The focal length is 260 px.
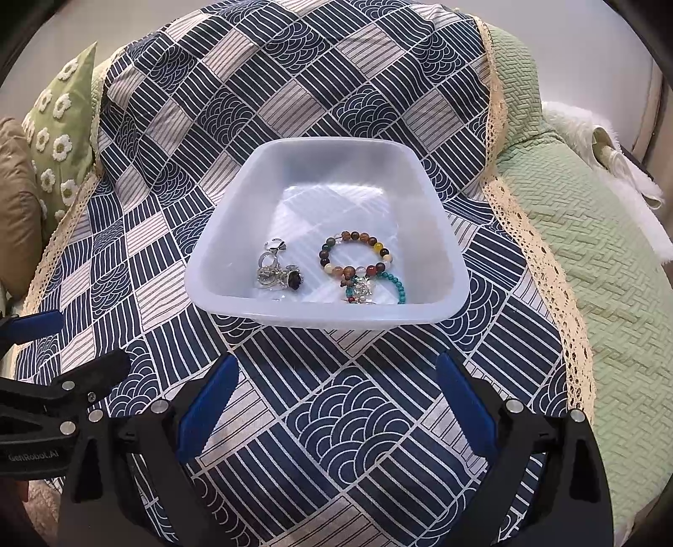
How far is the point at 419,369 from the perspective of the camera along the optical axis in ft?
0.632

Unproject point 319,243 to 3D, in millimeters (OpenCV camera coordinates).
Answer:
(-18, -41, 287)

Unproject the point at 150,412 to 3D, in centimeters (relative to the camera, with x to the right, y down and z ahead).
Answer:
(-6.0, 4.3, 6.0)

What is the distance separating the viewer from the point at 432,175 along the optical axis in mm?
344

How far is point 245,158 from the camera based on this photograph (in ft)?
1.130

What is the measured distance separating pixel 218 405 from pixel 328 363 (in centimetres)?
12.0

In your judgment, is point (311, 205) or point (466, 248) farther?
point (311, 205)

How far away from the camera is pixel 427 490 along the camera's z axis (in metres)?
0.130

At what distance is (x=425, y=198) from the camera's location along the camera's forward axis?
232mm

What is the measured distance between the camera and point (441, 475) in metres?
0.136

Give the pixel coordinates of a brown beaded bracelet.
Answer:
(358, 253)

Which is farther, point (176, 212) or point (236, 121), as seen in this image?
point (176, 212)

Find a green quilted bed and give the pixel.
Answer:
(589, 253)

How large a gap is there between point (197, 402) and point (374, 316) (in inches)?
4.23

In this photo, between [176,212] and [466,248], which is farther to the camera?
[176,212]

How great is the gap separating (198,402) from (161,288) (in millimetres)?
228

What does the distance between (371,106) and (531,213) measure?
25.4 cm

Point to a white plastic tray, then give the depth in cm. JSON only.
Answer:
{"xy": [236, 236], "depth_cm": 23.5}

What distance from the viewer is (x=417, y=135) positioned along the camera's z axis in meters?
0.320

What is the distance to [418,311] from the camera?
15.3cm

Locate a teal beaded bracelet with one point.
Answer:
(398, 286)
